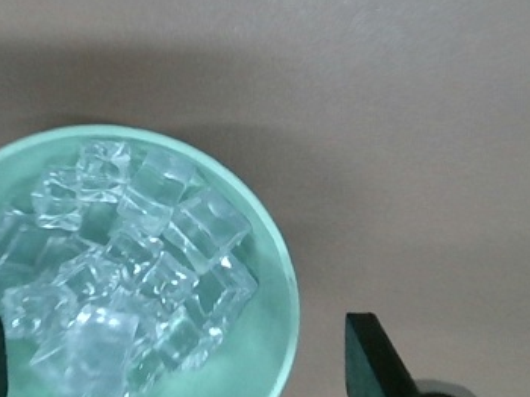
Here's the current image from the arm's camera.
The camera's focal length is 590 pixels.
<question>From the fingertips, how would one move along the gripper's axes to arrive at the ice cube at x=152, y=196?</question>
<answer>Left: 11 millimetres; up: 24 millimetres; forward: 54 millimetres.</answer>
